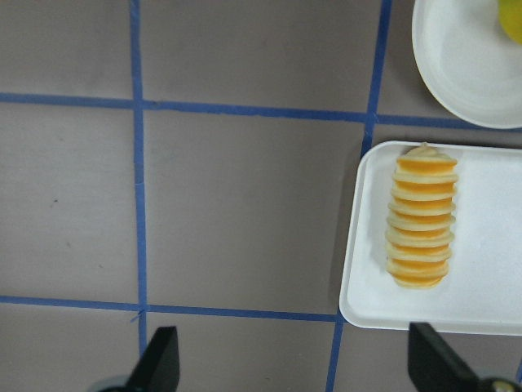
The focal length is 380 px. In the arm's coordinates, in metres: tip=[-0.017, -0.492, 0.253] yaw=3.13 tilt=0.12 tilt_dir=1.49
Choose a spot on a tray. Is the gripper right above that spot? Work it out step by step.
Tray: at (477, 300)
Spot straight below the gripper: (275, 194)
Offset right in the picture ≈ 0.236 m
Offset up in the picture ≈ -0.135 m
Picture right, in the arm's axes = (cos(yaw), sin(yaw)) = (cos(3.13), sin(3.13)) = (-1.000, 0.012)
Picture up, in the arm's axes = (-sin(yaw), cos(yaw)) = (-0.012, -1.000)
Move = offset right × picture right + offset up × picture up = 0.236 × (-1.000, 0.012) + (-0.135) × (-0.012, -1.000) = (-0.234, 0.138) m
Goal = tip + move = (-0.017, -0.492) + (-0.234, 0.138) = (-0.251, -0.354) m
Length of the move = √((-0.234)² + 0.138²) = 0.272 m
Lined up (within 0.02 m)? 0.272 ≥ 0.02, so no
